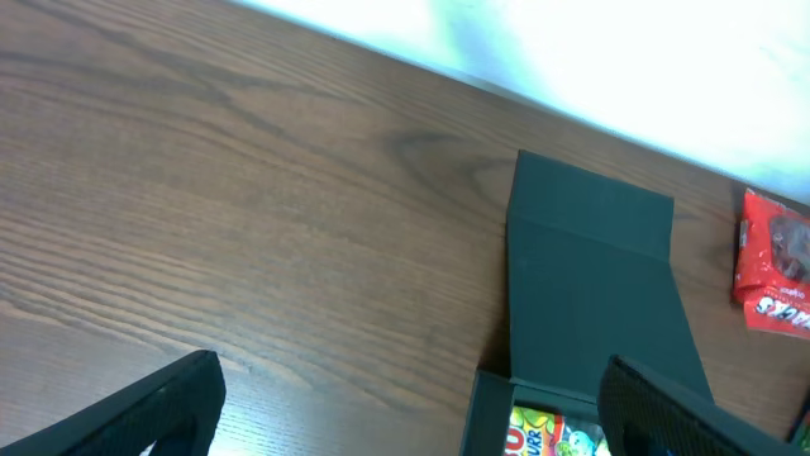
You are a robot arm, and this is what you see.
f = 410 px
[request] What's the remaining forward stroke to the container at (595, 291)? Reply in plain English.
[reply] I'd say 27.1 centimetres.
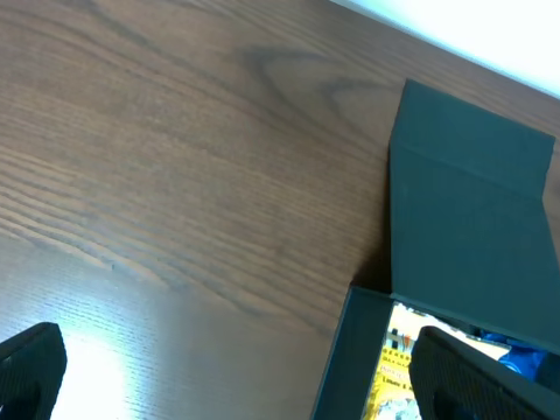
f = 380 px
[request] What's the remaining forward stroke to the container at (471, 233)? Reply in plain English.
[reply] I'd say 26.8 centimetres.
